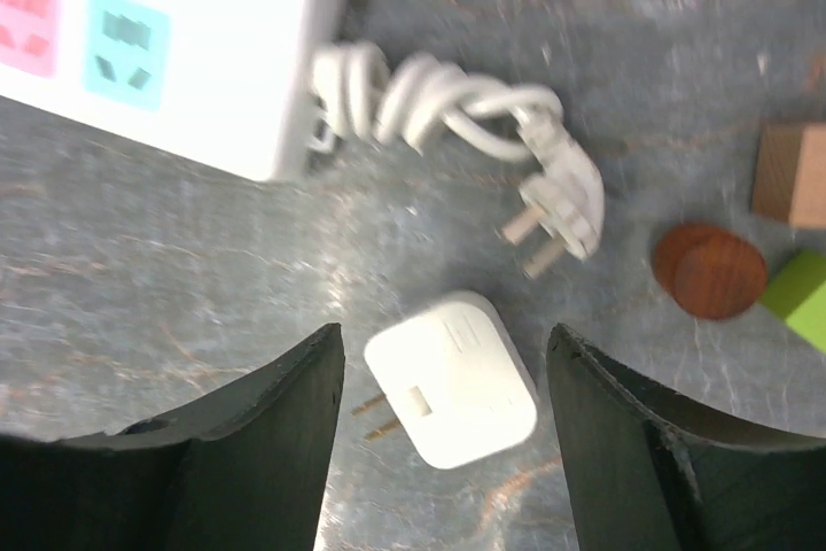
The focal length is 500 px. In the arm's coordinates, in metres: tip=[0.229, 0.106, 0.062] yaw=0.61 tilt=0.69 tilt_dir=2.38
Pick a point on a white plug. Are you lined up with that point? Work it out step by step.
White plug: pixel (444, 362)
Where the gripper would land if lowered vertically: (463, 299)
Offset right in the image ≈ -0.008 m
Offset up in the image ≈ -0.026 m
Image right, in the arm's axes = (cos(yaw), sin(yaw)) = (cos(0.61), sin(0.61)) = (0.820, 0.573)
Image up, in the arm's axes = (-sin(yaw), cos(yaw)) = (-0.573, 0.820)
Move = offset right · image right + offset up · image up = -0.008 · (0.820, 0.573) + (-0.026) · (-0.573, 0.820) = (0.008, -0.026) m
Target = tip + move = (0.229, 0.106) + (0.008, -0.026) = (0.237, 0.080) m
Length of the move = √(0.008² + (-0.026)²) = 0.027 m
Lined up (within 0.02 m)? 0.027 ≥ 0.02, so no
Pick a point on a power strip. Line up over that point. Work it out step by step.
Power strip: pixel (180, 74)
Where the gripper would land if lowered vertically: (463, 299)
Offset right in the image ≈ -0.095 m
Offset up in the image ≈ 0.080 m
Image right, in the arm's axes = (cos(yaw), sin(yaw)) = (cos(0.61), sin(0.61)) = (0.820, 0.573)
Image up, in the arm's axes = (-sin(yaw), cos(yaw)) = (-0.573, 0.820)
Move = offset right · image right + offset up · image up = -0.095 · (0.820, 0.573) + 0.080 · (-0.573, 0.820) = (-0.124, 0.011) m
Target = tip + move = (0.229, 0.106) + (-0.124, 0.011) = (0.105, 0.117) m
Length of the move = √((-0.124)² + 0.011²) = 0.124 m
Lined up to begin with (within 0.02 m)? 0.124 ≥ 0.02, so no
